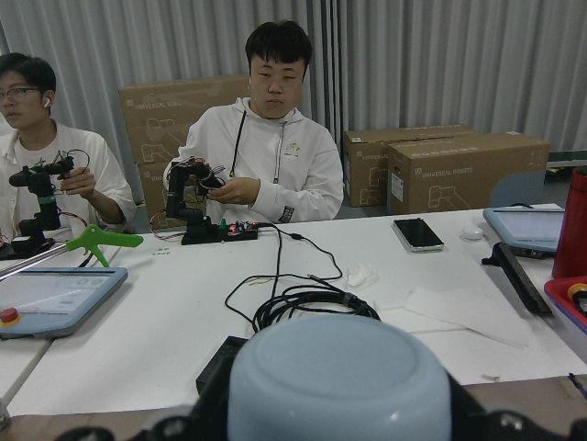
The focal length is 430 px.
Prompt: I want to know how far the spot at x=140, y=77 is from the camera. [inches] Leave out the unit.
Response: 122.4

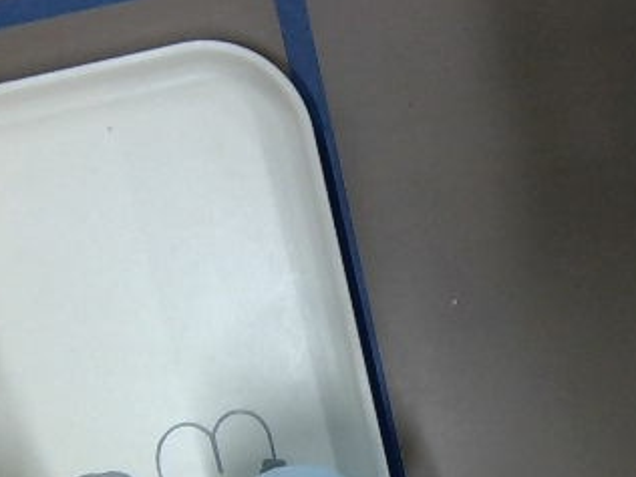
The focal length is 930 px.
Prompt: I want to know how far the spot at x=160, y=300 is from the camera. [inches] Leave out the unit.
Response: 12.9

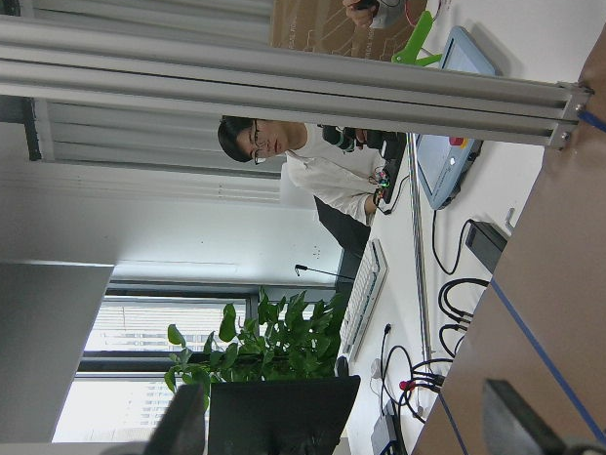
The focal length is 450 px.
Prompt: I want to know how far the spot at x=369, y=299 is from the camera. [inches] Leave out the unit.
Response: 51.7

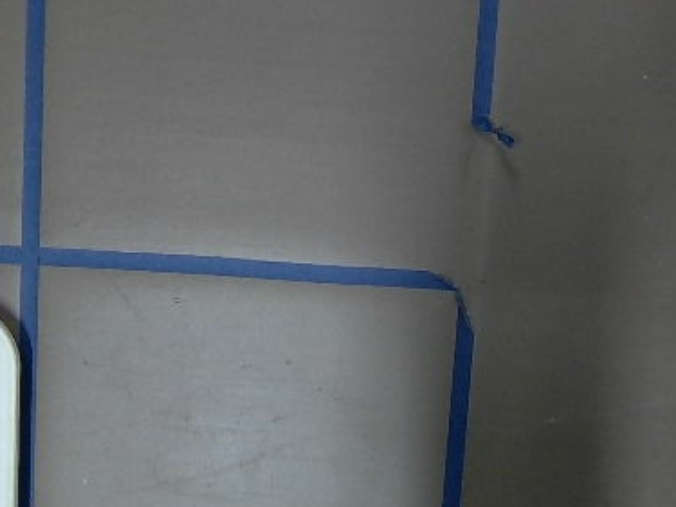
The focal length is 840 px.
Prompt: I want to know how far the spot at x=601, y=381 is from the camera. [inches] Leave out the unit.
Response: 17.8

